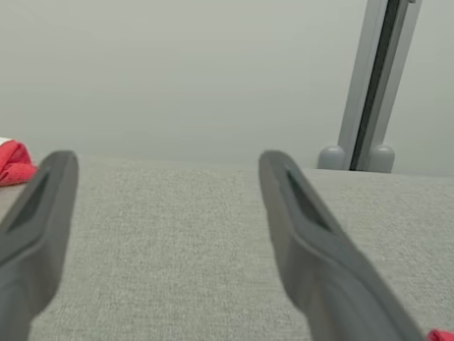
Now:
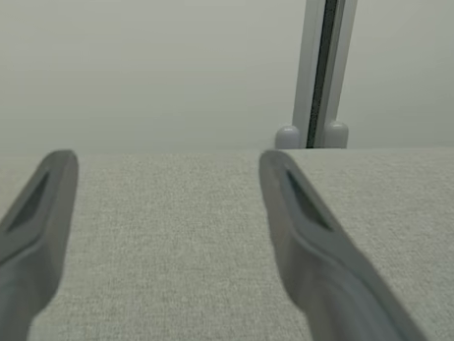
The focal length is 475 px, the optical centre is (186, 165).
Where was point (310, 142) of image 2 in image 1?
[353, 163]
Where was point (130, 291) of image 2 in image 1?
[191, 298]
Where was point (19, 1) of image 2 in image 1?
[81, 3]
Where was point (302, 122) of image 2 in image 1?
[347, 143]
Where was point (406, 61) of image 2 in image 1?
out of view
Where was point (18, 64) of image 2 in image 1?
[74, 64]
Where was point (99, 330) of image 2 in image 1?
[163, 334]
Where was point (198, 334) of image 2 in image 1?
out of view
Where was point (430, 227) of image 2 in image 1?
out of view
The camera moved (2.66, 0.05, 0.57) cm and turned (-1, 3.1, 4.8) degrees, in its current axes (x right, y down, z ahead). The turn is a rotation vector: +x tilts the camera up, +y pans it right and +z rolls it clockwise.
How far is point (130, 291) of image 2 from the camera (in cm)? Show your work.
Match in image 1: (191, 298)
Lens distortion: small
With the camera's turn undone = (191, 298) rotated by (1, -3.1, -4.8) degrees = (176, 289)
Parallax in x = 176 - 130 = 46 px
Pixels from centre = 176 - 186 = -10 px
Depth = (focal length · move right - pixels from centre · move ahead) / parallax = (475 · 2.66 - (-10) · 0.57) / 46 = (1263.5 - (-5.7)) / 46 = 1269.2 / 46 = 27.6 cm
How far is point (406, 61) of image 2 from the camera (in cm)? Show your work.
Match in image 1: out of view, so can't triangulate
Depth by eye ≈ 74.1 cm
